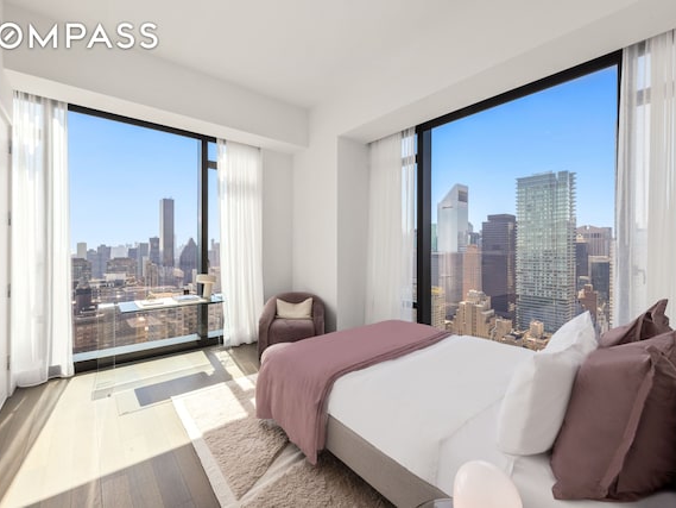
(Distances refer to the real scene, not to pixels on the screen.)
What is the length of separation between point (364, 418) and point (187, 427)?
1440 mm

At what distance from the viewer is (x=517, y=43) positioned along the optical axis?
7.63 ft

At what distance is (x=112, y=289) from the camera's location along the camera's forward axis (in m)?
3.41

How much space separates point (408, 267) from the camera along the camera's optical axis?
3775 millimetres

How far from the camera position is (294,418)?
190cm

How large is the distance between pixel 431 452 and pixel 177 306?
298 cm

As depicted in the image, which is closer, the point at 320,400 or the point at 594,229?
the point at 320,400

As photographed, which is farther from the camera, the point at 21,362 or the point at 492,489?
the point at 21,362

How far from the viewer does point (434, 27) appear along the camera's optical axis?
2.81 meters

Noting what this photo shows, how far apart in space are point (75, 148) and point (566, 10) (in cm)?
433

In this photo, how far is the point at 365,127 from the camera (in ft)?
12.0

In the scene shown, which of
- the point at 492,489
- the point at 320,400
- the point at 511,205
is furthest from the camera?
the point at 511,205

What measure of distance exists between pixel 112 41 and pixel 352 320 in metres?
3.85

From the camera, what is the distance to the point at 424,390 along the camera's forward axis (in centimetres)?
169

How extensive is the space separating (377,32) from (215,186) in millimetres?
2552

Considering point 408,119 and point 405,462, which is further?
point 408,119

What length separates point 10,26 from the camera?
2.40 meters

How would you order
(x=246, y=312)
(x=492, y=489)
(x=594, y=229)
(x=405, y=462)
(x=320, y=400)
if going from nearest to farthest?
(x=492, y=489)
(x=405, y=462)
(x=320, y=400)
(x=594, y=229)
(x=246, y=312)

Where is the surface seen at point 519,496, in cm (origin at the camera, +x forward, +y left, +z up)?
(105, -58, -78)

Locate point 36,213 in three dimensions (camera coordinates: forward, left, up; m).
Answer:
(2.82, 2.81, 0.37)

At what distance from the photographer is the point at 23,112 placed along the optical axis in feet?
9.02

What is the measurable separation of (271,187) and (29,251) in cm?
272

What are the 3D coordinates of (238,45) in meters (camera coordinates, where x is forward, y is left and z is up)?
(2.99, 0.96, 1.98)
